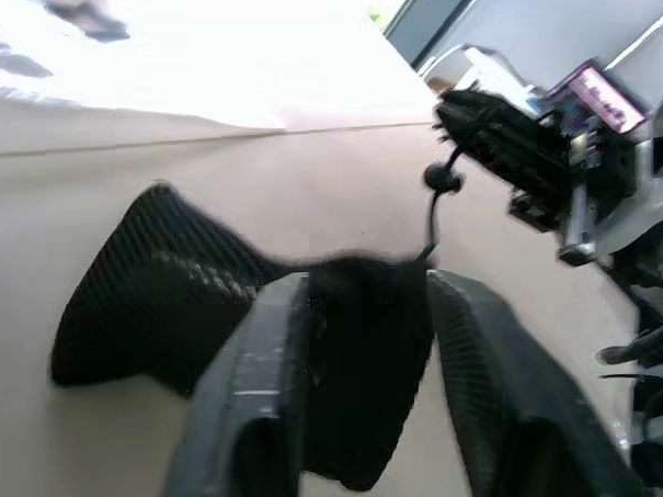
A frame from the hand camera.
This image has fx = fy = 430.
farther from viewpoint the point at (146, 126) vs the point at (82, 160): point at (146, 126)
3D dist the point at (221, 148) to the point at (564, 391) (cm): 27.5
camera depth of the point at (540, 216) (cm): 25.8
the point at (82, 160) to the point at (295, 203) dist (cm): 13.3
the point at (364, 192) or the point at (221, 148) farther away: point at (364, 192)
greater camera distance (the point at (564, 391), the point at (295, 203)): point at (295, 203)
